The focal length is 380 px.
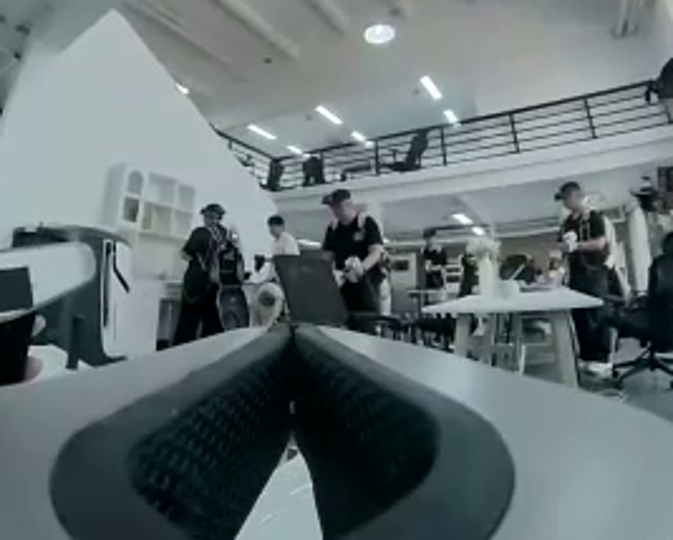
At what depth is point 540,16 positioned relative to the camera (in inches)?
187.69

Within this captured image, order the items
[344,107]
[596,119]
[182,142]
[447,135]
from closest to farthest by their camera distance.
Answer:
[182,142], [596,119], [447,135], [344,107]

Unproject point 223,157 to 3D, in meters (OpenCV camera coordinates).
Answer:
(-1.513, -1.440, 4.761)

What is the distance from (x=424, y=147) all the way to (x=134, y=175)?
4.50 m

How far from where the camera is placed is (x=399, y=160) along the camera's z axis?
6.43m

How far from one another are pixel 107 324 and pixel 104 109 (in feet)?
7.13

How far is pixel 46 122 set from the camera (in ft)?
7.67

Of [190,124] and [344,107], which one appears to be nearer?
[190,124]

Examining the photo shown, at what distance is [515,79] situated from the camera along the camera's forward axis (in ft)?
16.85

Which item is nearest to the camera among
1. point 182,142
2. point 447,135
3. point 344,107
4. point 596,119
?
point 182,142

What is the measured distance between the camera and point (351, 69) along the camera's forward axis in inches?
248.52

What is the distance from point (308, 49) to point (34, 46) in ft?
19.26

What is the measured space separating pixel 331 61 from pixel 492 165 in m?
3.63

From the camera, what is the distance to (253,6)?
544.6 cm

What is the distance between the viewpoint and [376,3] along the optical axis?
540.3cm

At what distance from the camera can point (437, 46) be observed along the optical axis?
18.287 feet

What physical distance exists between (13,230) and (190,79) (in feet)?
19.86

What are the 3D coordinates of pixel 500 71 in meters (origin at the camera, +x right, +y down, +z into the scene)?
(2.669, -2.941, 5.208)

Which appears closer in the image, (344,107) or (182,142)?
(182,142)

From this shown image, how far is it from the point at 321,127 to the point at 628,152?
546.8cm

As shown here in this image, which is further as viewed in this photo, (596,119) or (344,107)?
(344,107)

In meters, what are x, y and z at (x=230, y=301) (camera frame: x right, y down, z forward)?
(-0.878, 0.286, 3.219)

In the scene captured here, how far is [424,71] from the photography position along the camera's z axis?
18.833ft
